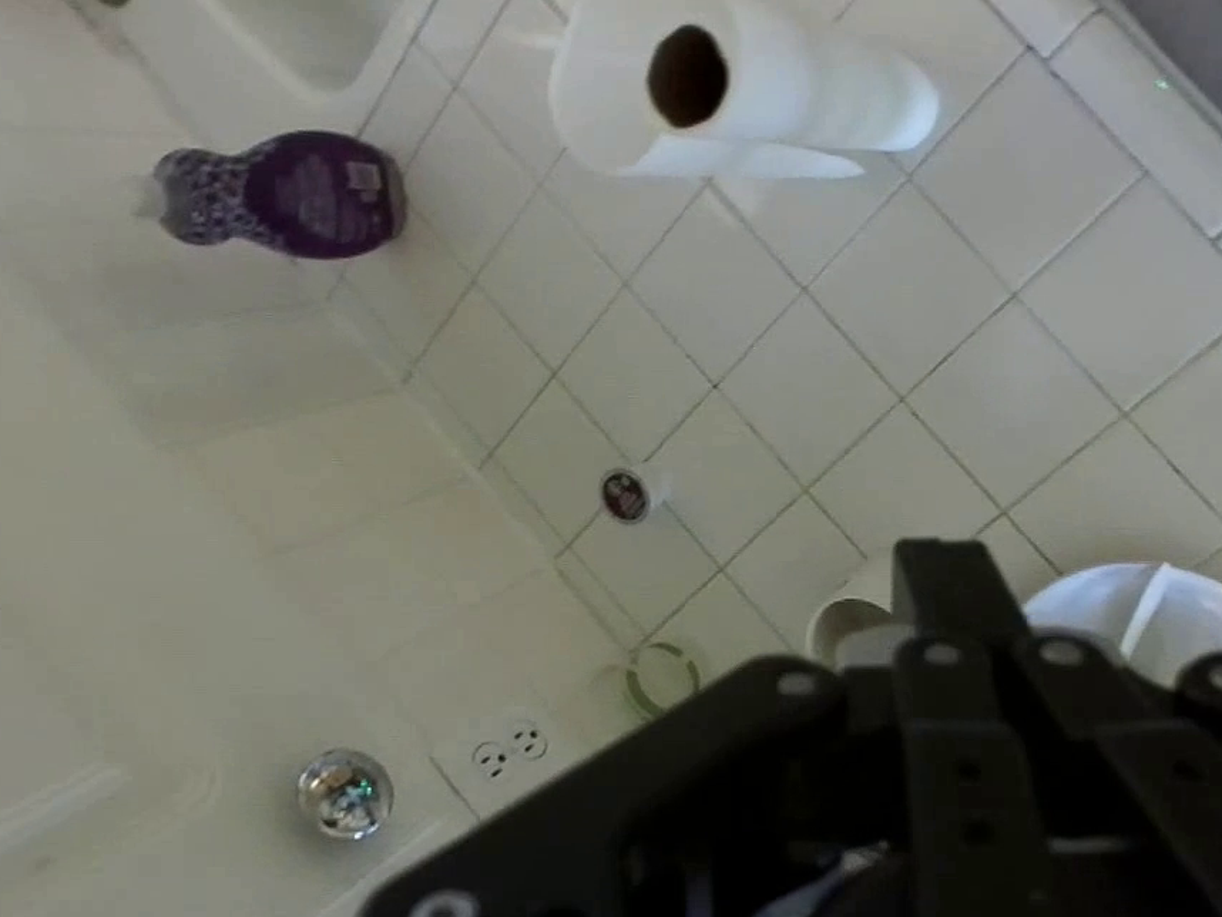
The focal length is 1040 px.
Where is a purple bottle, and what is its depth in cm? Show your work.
Position in the image: (301, 195)
Opposite edges: (148, 195), (402, 195)
Span in pixels = 402 - 148 = 254 px
Real span ≈ 20.8 cm
Depth = focal length * real span / span in pixels = 1040 * 20.8 / 254 = 85.2 cm
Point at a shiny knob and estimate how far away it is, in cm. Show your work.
Position in the image: (345, 786)
Opposite edges: (314, 761), (379, 826)
Span in pixels = sqrt((379 - 314)^2 + (826 - 761)^2) = 92 px
Real span ≈ 3.1 cm
Depth = focal length * real span / span in pixels = 1040 * 3.1 / 92 = 35.0 cm
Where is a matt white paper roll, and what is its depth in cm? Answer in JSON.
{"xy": [687, 67], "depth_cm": 49.5}
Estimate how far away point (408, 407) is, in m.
0.98
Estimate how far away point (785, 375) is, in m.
0.81
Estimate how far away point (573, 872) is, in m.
0.09
